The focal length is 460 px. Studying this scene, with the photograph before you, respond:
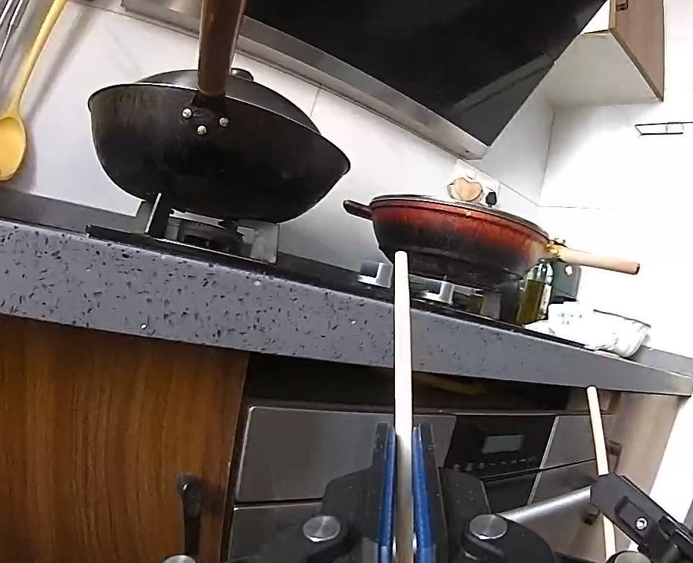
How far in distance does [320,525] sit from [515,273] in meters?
0.72

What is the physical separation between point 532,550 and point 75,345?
0.25 m

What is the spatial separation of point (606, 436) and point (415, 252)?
0.43 metres

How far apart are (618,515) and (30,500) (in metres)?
0.33

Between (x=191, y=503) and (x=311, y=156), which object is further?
(x=311, y=156)

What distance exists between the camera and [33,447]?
212 mm

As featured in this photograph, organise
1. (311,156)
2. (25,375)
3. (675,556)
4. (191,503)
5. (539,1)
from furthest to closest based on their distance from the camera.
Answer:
1. (539,1)
2. (311,156)
3. (191,503)
4. (25,375)
5. (675,556)

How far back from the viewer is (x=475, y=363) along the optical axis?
360mm

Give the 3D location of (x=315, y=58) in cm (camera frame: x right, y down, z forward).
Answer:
(-7.0, -43.8, 82.6)

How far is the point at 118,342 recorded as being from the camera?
24.0 centimetres

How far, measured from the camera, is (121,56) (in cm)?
68.7

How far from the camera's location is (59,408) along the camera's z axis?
221 millimetres

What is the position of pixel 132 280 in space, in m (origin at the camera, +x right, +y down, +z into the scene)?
(-0.109, -0.003, 0.216)

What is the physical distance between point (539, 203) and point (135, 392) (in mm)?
1329

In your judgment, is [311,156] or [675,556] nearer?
[675,556]

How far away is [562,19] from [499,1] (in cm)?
18.4

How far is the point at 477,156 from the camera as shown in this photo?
1095 mm

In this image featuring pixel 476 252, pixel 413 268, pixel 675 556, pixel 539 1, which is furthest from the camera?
pixel 539 1

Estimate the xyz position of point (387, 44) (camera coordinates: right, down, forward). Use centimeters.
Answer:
(7.1, -48.6, 84.6)

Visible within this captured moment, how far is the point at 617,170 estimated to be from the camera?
110.9cm

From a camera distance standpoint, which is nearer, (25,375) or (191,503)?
(25,375)

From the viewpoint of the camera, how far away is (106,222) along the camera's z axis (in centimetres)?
70.4

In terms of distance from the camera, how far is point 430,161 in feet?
3.54
